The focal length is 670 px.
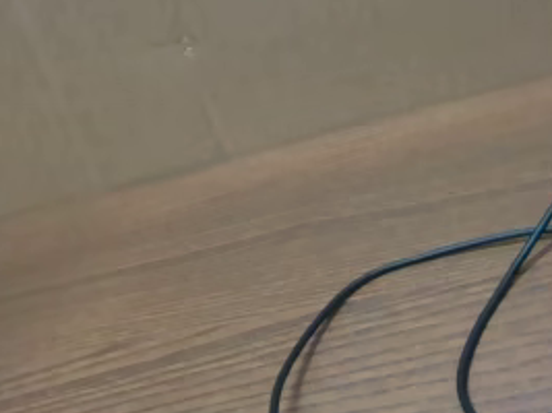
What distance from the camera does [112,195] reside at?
2.240 ft

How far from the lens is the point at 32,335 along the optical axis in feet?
1.642

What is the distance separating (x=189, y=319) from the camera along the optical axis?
45.5 centimetres

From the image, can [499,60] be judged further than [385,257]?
Yes

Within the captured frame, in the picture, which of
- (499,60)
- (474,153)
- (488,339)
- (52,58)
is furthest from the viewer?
(52,58)

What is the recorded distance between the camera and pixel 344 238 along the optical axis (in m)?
0.480

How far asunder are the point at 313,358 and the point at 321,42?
1.039 feet

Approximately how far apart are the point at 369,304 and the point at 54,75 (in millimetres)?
403

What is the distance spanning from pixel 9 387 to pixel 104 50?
0.321 m

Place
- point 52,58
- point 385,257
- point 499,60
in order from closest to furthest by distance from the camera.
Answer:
point 385,257
point 499,60
point 52,58

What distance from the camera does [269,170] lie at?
613 millimetres

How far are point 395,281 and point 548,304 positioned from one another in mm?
90

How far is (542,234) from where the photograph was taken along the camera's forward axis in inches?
16.31

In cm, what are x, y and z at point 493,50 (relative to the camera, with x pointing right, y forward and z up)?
(18.9, 58.8, 13.7)

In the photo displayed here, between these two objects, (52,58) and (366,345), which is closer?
(366,345)

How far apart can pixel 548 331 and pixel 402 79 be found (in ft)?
1.040

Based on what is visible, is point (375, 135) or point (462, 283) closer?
point (462, 283)

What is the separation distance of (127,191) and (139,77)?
0.118m

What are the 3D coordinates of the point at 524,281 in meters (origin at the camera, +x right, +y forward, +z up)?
(0.138, 0.384, -0.042)

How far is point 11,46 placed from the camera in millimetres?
632

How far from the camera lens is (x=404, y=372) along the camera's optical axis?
35.5cm

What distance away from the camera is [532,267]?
0.392m

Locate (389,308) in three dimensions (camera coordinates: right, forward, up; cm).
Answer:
(6.6, 40.1, -5.9)
